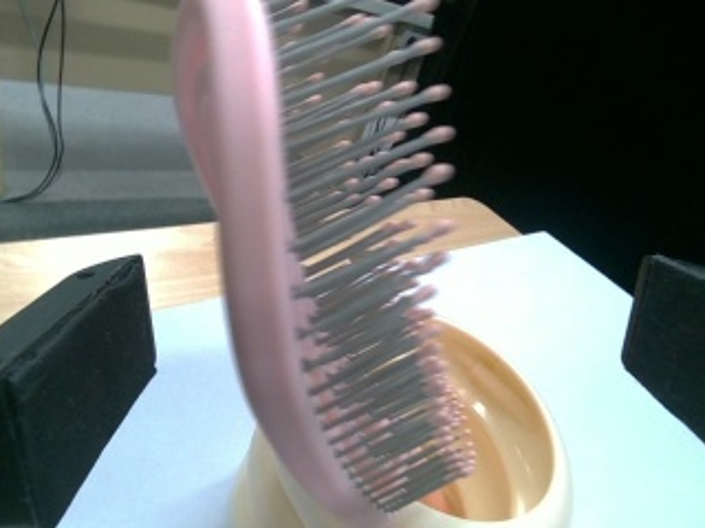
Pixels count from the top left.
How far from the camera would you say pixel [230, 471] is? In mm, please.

It's roughly 215 mm from the lens.

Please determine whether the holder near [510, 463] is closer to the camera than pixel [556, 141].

Yes

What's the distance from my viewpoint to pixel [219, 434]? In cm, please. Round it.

Roughly 23 cm.

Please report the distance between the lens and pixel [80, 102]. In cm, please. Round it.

Close to 184 cm.

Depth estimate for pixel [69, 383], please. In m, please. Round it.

The depth is 0.07 m.

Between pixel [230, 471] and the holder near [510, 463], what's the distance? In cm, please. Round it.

12 cm or so.

